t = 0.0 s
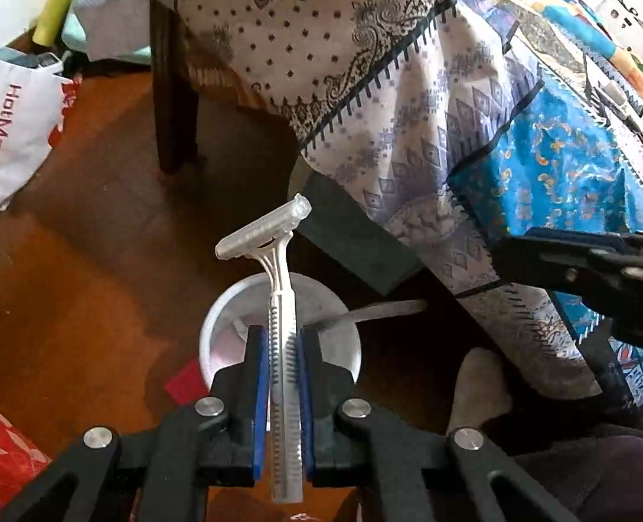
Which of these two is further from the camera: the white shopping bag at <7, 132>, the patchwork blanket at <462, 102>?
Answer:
The white shopping bag.
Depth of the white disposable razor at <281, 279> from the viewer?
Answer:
0.134 m.
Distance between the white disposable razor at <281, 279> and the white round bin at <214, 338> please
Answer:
0.273 m.
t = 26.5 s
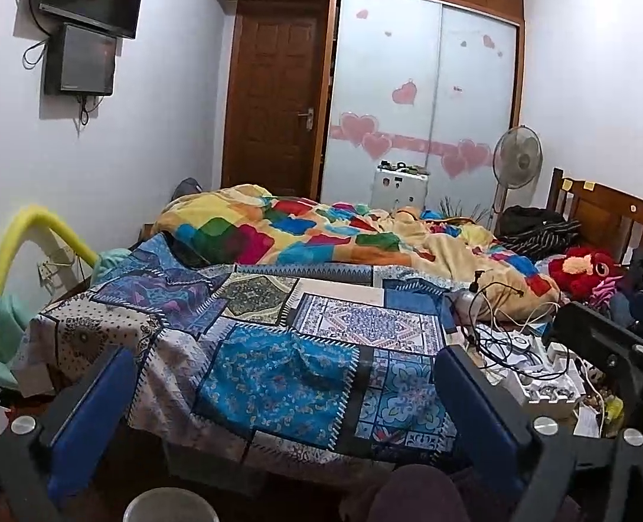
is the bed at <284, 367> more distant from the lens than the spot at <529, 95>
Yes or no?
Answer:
No.
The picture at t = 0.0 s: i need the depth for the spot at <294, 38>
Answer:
0.249 m.
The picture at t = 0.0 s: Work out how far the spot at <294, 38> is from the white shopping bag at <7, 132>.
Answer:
0.514 m.
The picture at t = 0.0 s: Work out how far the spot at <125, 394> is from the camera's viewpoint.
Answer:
0.462 m.
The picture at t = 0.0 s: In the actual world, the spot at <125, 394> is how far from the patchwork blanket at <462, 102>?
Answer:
0.559 m.
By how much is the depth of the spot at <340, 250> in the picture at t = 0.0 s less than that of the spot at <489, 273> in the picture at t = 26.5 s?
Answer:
0.439 m.
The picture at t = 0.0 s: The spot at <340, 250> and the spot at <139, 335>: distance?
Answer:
0.358 m.
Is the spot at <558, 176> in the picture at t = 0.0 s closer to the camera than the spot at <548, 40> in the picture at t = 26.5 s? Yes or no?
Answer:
Yes.
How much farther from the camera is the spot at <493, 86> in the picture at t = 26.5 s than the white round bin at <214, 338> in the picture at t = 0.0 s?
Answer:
1.923 m.
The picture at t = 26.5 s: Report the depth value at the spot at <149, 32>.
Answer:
1.561 m.
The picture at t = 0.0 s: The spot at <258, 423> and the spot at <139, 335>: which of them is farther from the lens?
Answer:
The spot at <139, 335>.
